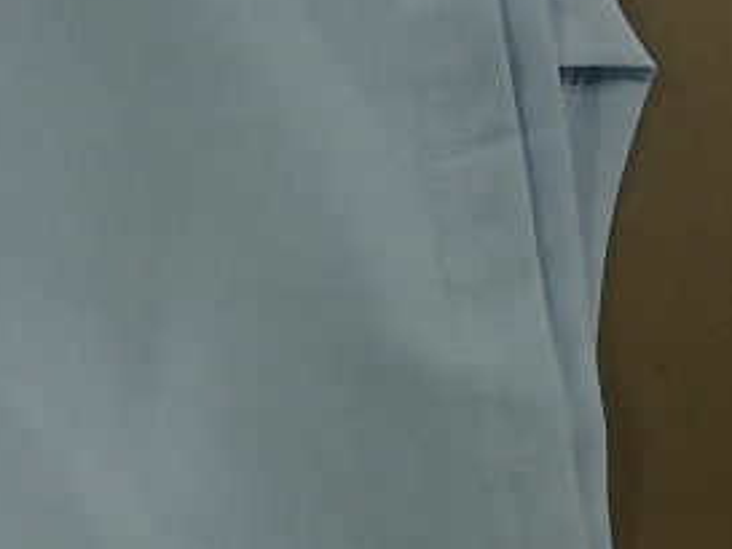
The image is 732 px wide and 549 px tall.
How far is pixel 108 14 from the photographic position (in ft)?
0.886

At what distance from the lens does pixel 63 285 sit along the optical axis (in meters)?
0.270

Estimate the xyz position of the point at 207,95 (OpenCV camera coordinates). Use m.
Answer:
(-0.034, -0.039, 0.267)

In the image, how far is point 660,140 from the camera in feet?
0.856

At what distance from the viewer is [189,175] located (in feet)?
0.876

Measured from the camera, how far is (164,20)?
0.882 ft

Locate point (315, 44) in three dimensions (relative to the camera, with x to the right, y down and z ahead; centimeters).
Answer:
(-1.1, -5.0, 26.5)

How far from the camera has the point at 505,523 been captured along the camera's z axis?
0.255 meters

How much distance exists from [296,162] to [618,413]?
0.282 ft

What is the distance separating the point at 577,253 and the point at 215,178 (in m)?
0.079

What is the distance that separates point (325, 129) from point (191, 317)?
49 millimetres

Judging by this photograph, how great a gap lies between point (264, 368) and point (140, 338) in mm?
28

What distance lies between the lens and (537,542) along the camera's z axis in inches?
9.99

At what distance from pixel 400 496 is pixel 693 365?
0.067 m

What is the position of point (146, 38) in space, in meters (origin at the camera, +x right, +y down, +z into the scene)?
(-0.048, -0.051, 0.269)

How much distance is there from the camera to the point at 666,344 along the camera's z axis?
0.851ft

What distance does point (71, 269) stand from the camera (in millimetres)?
270

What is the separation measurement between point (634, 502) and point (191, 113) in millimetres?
124
